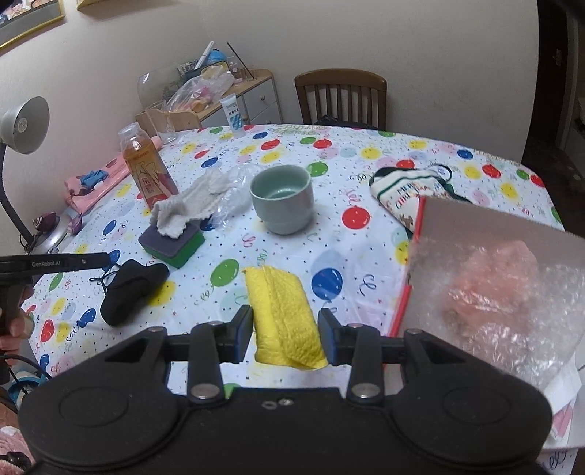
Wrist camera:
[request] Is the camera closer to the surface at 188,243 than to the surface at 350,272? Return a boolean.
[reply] false
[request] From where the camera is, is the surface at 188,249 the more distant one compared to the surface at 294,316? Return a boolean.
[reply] true
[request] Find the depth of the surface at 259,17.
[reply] The depth of the surface at 259,17 is 94.7 centimeters.
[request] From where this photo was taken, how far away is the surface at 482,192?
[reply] Seen from the camera, the surface at 482,192 lies at a depth of 39.0 centimeters.
